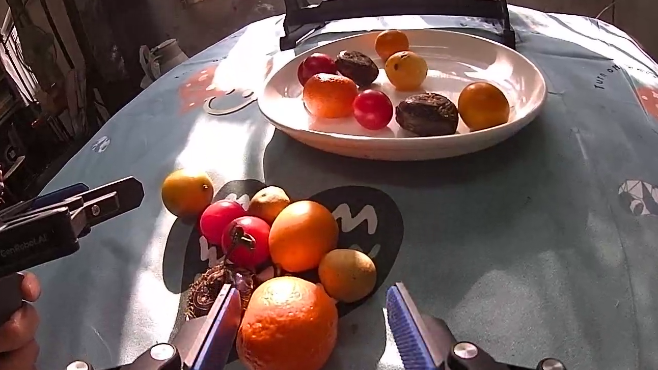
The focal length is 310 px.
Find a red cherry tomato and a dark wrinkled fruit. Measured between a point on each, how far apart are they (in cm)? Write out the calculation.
Red cherry tomato: at (216, 217), depth: about 18.9 cm
Dark wrinkled fruit: at (426, 114), depth: about 19.2 cm
Difference across the image: about 15.1 cm
Depth difference = 19.2 - 18.9 = 0.3 cm
Distance = sqrt(difference across the image^2 + depth difference^2) = sqrt(15.1^2 + 0.3^2) = 15.1 cm
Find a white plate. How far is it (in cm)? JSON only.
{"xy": [460, 59], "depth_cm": 29.2}
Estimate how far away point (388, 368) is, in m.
0.12
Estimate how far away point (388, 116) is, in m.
0.22
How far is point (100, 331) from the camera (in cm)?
16.9
